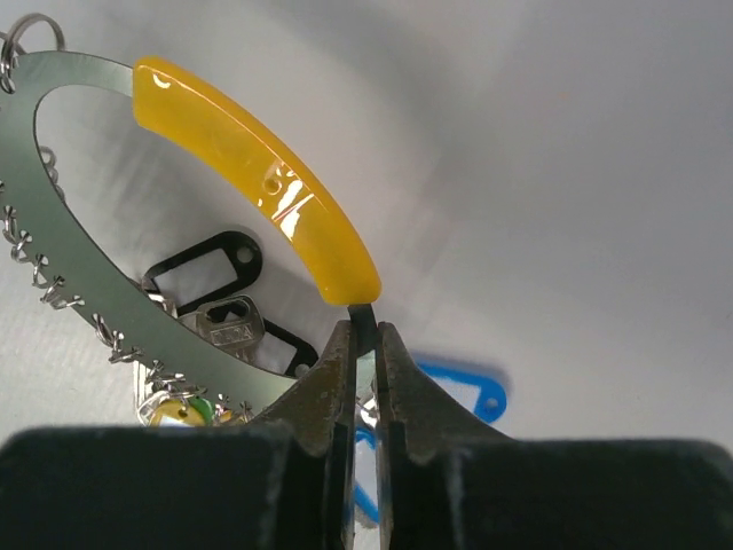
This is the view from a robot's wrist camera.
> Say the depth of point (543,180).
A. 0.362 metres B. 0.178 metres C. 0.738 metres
B
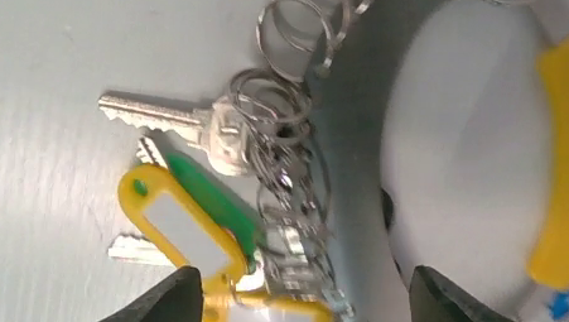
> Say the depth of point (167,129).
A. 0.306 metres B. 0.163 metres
B
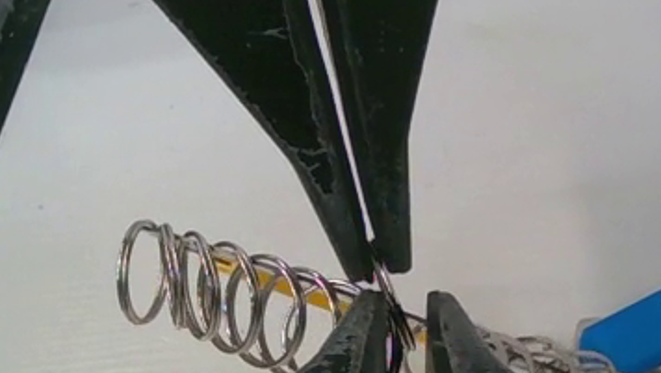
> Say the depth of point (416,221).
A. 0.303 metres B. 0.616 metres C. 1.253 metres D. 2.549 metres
A
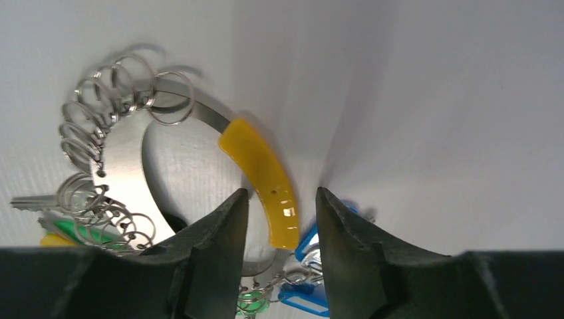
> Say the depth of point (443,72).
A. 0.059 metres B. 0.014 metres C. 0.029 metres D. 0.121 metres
D
